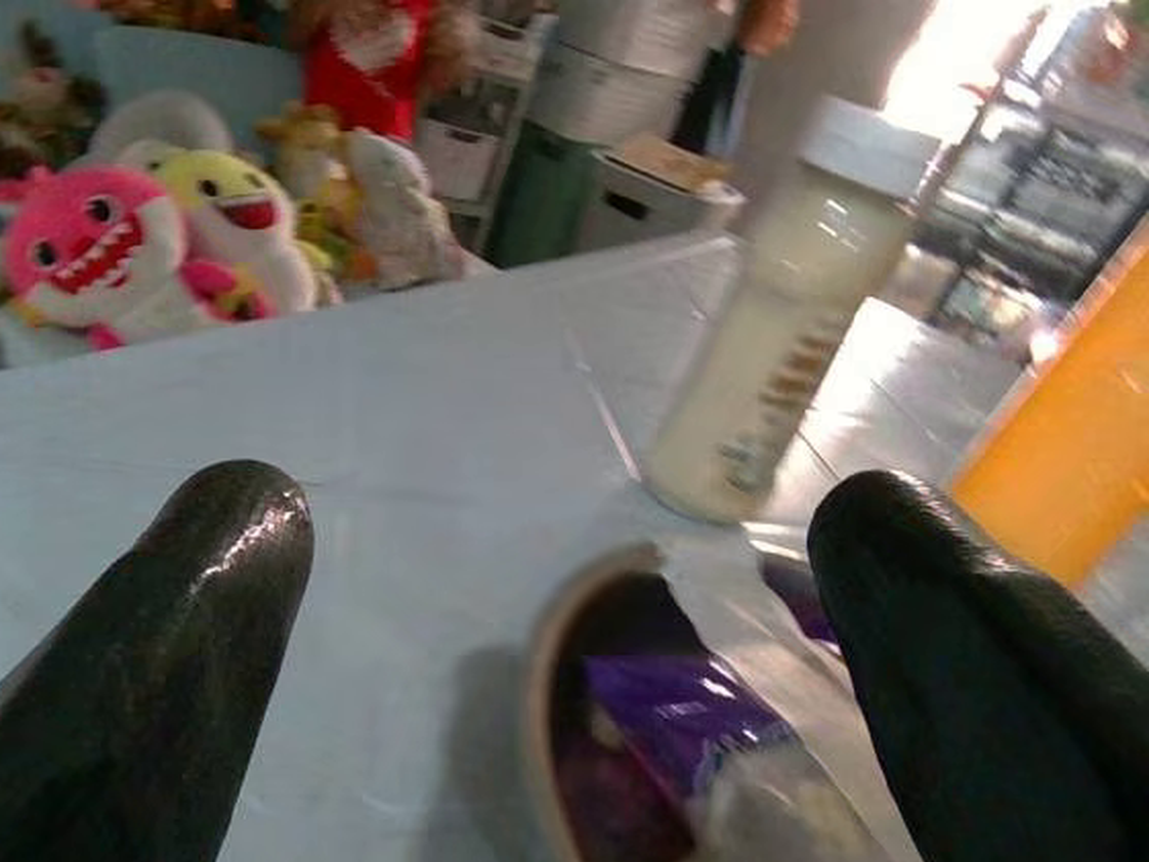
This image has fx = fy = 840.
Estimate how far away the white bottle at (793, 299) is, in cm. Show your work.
Actual span ≈ 13.1 cm
Endpoints: (679, 508), (890, 124)
Span in pixels = sqrt((890 - 679)^2 + (508 - 124)^2) = 438 px
Distance from the camera = focal length * actual span / span in pixels = 840 * 13.1 / 438 = 25.1 cm
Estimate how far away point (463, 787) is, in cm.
16.9
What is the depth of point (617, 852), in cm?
14.9
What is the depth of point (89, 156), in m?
1.034
